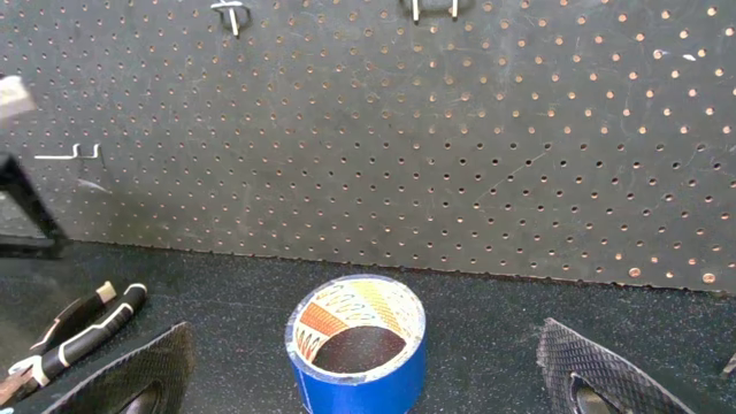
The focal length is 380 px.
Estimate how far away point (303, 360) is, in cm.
21.4
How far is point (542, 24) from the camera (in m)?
0.261
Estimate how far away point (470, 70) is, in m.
0.282
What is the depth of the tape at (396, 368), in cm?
22.6
